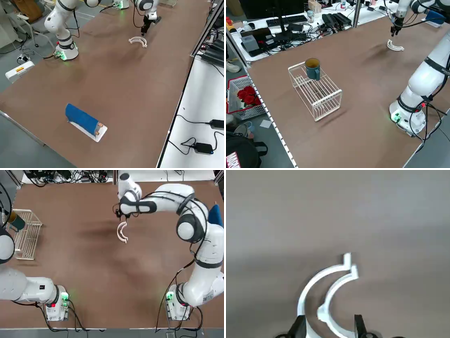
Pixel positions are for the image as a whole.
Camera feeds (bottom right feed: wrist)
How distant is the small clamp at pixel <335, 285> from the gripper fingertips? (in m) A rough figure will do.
0.11 m
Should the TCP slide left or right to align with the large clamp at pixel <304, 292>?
left
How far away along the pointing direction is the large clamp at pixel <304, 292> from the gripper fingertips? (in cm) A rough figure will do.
11 cm
